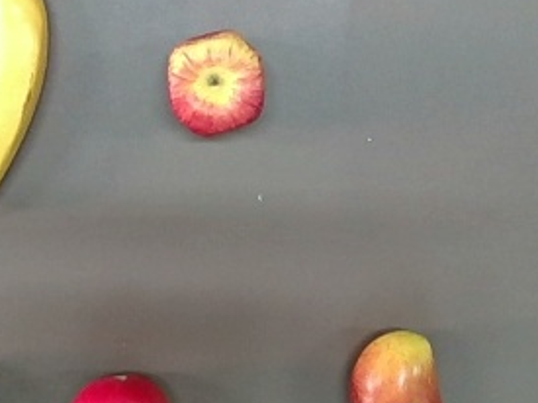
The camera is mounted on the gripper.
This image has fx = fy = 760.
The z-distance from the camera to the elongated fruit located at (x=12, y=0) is 51 centimeters.
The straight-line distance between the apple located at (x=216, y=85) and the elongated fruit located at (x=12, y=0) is 15 centimeters.
